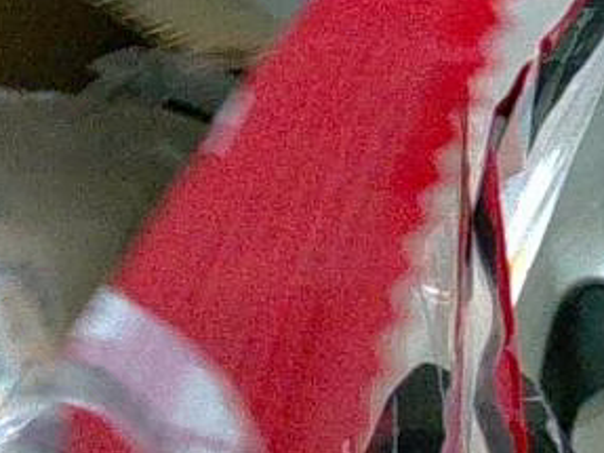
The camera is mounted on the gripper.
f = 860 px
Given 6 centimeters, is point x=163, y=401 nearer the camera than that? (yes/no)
no
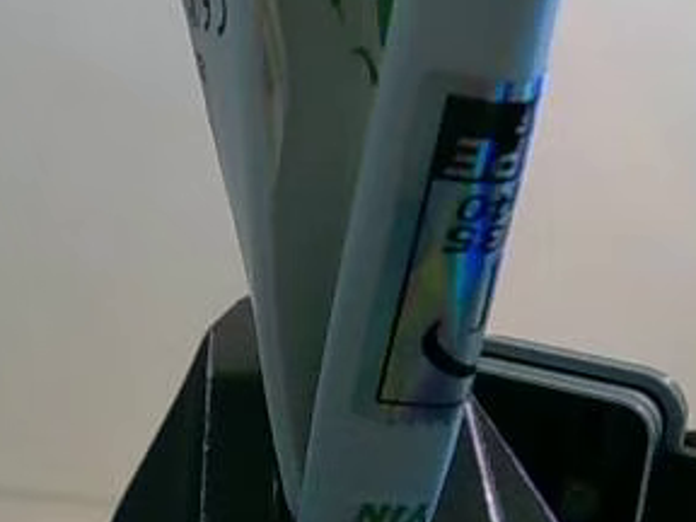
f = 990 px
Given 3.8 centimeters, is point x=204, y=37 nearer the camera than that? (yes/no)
no
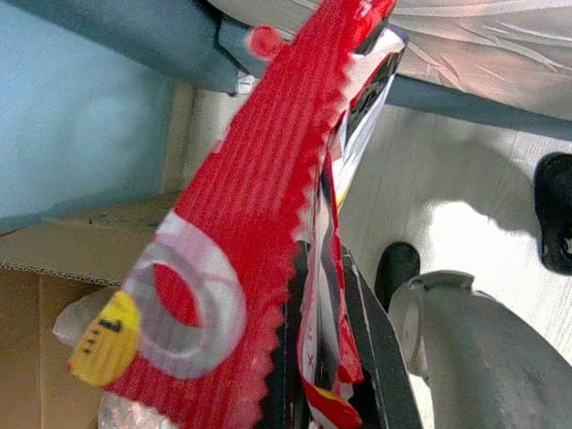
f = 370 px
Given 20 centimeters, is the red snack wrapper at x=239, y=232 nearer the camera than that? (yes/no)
yes
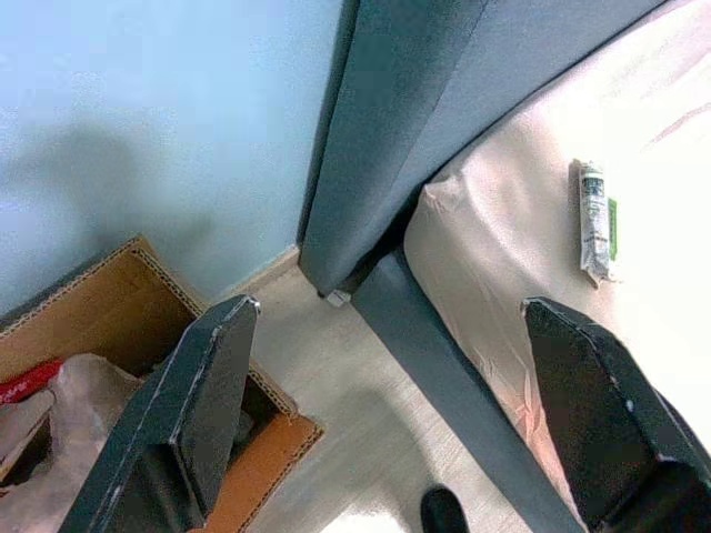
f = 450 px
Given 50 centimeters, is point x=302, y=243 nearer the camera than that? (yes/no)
no
